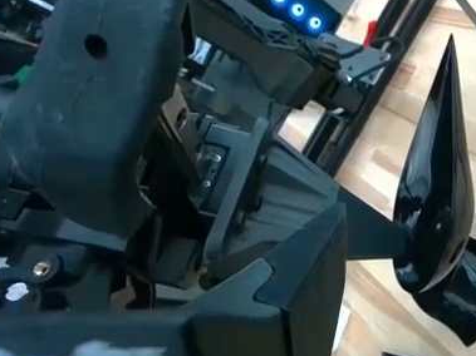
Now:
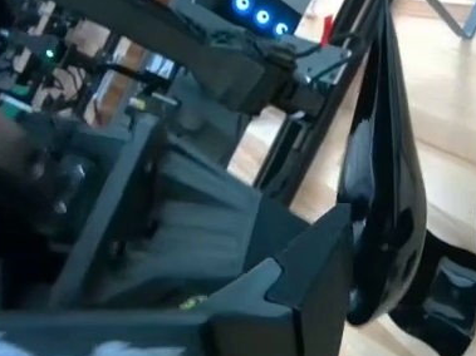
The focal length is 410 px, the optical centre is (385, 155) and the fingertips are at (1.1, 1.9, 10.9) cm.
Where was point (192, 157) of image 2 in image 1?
[291, 152]
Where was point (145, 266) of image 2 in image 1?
[255, 232]
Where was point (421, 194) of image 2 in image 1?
[471, 192]
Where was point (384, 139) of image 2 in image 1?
[445, 144]
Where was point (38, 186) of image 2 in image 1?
[196, 167]
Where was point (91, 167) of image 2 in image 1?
[223, 154]
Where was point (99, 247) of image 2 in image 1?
[232, 216]
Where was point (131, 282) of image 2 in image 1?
[248, 243]
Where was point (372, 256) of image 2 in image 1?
[425, 241]
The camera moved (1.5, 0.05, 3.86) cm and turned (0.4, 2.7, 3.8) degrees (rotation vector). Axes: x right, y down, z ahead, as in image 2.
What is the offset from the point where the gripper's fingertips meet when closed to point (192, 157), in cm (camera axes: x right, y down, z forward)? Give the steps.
Same point in image 1: (291, 152)
Lens distortion: small
Corrected for the turn = (291, 152) rotated by (-0.4, -2.7, -3.8) degrees = (271, 162)
Disparity in x = 271 - 192 = 79 px
Pixels from centre = 271 - 385 = -114 px
Depth = (focal length * move right - pixels from centre * move ahead) / disparity = (410 * 1.5 - (-114) * 3.86) / 79 = (615 - (-440.04)) / 79 = 1055.04 / 79 = 13.4 cm
Right of the camera = (x - centre x) * depth / focal length = (192 - 385) * 13.4 / 410 = -6.3 cm
Down from the camera = (y - centre y) * depth / focal length = (157 - 155) * 13.4 / 410 = 0.1 cm
Offset = (right, down, depth) - fingertips = (-6.3, 0.1, 13.4) - (1.1, 1.9, 10.9) = (-7.4, -1.8, 2.5) cm
Between the fingers? no
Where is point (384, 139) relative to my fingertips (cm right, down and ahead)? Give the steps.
Same point in image 1: (445, 144)
Lens distortion: small
Corrected for the turn = (445, 144) rotated by (-0.4, -2.7, -3.8) degrees = (425, 144)
Disparity in x = 425 - 384 = 41 px
Pixels from centre = 425 - 385 = 40 px
Depth = (focal length * move right - pixels from centre * move ahead) / disparity = (410 * 1.5 - 40 * 3.86) / 41 = (615 - 154.4) / 41 = 460.6 / 41 = 11.2 cm
Right of the camera = (x - centre x) * depth / focal length = (384 - 385) * 11.2 / 410 = 0.0 cm
Down from the camera = (y - centre y) * depth / focal length = (139 - 155) * 11.2 / 410 = -0.4 cm
Offset = (right, down, depth) - fingertips = (0.0, -0.4, 11.2) - (1.1, 1.9, 10.9) = (-1.1, -2.3, 0.3) cm
Between the fingers? no
